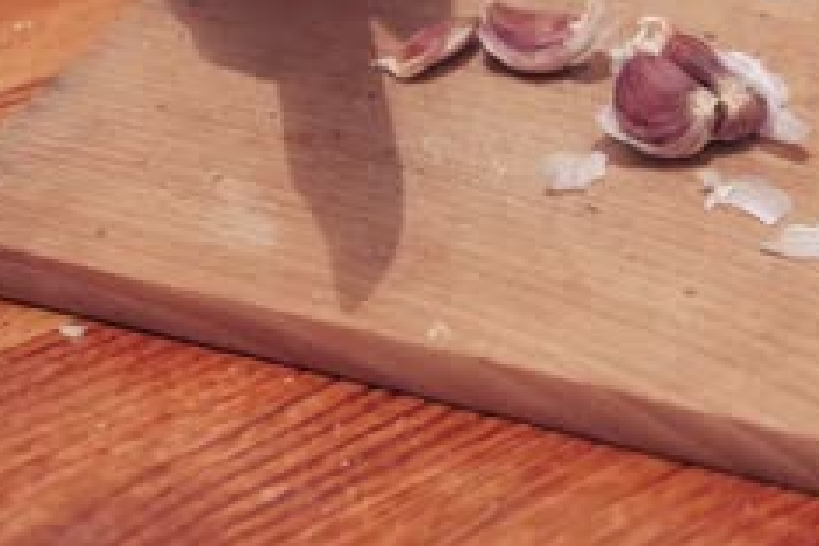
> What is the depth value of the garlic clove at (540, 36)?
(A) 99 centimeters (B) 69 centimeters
(B) 69 centimeters
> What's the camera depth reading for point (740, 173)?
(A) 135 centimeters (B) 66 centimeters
(B) 66 centimeters
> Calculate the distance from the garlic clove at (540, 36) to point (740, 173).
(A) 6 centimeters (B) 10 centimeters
(A) 6 centimeters
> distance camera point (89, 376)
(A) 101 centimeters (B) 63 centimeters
(B) 63 centimeters
